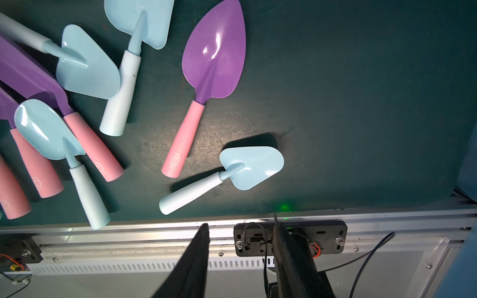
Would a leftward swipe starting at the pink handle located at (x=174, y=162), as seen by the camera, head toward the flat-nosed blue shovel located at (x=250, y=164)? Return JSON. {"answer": "no"}
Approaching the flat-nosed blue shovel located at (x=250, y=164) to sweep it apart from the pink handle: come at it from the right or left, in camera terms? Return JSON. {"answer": "left"}
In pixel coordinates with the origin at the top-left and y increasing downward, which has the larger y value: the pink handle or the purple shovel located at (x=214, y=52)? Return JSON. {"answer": "the pink handle"}
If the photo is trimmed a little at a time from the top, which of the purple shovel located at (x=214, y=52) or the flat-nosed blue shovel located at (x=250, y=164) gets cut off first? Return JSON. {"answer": "the purple shovel"}
